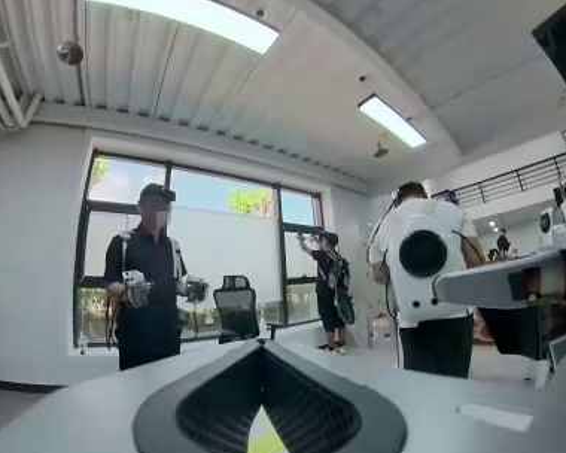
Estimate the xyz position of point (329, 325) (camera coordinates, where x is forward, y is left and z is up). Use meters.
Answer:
(2.852, -0.648, -1.320)

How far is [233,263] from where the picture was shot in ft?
9.156

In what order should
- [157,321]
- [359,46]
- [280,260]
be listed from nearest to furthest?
[157,321]
[359,46]
[280,260]

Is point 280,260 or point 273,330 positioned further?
point 280,260

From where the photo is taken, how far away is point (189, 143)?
2370mm

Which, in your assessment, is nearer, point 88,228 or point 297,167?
point 88,228

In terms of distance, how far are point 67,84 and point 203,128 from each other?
1560mm

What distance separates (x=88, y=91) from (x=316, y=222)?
3.633 m

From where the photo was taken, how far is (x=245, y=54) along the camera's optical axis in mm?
1600

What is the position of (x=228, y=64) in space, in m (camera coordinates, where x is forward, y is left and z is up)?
(1.680, 0.437, 1.417)

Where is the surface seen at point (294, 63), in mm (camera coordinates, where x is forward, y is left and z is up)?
(1741, -129, 1431)

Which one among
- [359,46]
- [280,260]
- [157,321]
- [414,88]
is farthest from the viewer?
[280,260]

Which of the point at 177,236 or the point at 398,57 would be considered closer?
the point at 398,57

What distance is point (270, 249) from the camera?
3180 millimetres

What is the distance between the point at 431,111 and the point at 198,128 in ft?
8.677

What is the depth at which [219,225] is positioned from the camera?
2.801 metres

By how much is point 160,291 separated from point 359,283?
9.145 ft

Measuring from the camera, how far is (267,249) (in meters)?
3.151

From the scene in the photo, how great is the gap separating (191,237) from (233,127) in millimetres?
1428

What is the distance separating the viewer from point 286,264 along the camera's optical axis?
3.302 meters

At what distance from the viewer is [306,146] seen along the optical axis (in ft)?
10.141

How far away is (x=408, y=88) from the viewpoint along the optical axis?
179.7 centimetres

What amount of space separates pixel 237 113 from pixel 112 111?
1.391 meters
